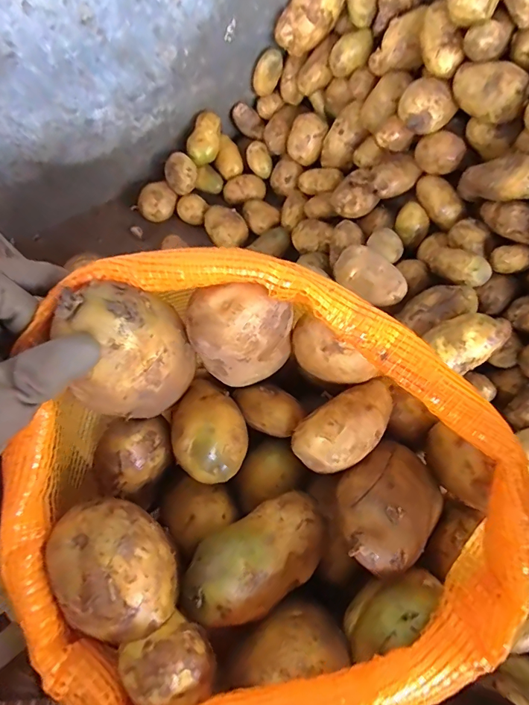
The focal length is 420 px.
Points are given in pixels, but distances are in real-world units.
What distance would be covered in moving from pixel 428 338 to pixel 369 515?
0.353m

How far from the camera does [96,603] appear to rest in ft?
0.749

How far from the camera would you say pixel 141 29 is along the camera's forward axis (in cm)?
65.8

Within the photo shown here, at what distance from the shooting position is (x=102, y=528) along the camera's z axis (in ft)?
0.792

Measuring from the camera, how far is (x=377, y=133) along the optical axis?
0.689 m

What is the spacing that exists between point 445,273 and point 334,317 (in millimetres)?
451

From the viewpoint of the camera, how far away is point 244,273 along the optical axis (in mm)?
255

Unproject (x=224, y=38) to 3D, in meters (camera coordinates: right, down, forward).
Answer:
(-0.069, -0.547, 0.735)

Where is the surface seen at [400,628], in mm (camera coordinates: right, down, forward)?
(79, 161, 246)

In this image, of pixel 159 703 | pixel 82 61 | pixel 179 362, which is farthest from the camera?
pixel 82 61

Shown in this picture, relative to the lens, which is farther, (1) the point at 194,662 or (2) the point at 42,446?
(2) the point at 42,446

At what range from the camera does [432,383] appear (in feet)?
0.821

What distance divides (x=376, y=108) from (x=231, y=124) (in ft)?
1.025

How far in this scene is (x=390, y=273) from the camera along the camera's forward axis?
61.7cm

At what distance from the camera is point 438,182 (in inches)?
26.33

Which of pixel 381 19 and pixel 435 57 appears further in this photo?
pixel 381 19

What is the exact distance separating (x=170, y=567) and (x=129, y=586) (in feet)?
0.114

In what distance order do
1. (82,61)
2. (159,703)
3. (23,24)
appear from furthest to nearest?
(82,61) > (23,24) > (159,703)

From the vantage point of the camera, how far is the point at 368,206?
0.723m

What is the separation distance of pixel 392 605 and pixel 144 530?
157 mm

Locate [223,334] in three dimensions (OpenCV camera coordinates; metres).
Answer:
(-0.026, -0.012, 0.267)

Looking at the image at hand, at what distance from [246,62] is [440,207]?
1.497 ft

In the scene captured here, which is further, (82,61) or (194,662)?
(82,61)
